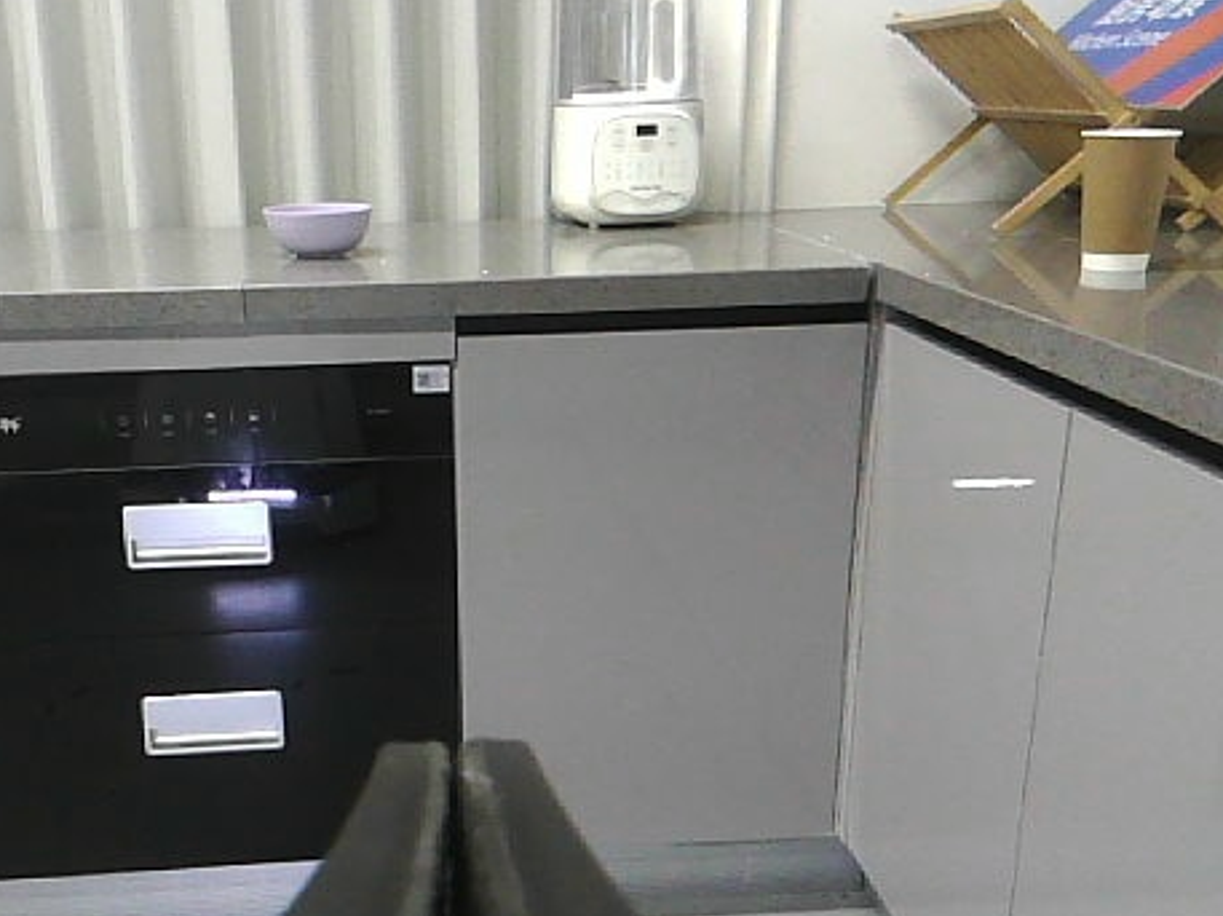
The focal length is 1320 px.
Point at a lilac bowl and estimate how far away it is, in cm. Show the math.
Pixel: (319, 229)
Edges: (268, 230), (367, 230)
Span in the image = 367 - 268 = 99 px
Physical span ≈ 12.0 cm
Distance = focal length × physical span / span in the image = 1320 × 12.0 / 99 = 160.0 cm
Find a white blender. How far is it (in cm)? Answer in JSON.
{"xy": [630, 92], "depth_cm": 184.2}
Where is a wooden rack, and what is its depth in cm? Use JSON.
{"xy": [1020, 65], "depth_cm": 165.6}
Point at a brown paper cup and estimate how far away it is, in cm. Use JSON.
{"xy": [1125, 196], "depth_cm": 131.2}
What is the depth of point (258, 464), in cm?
150.4
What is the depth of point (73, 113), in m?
2.009
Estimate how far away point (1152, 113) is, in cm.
153.8
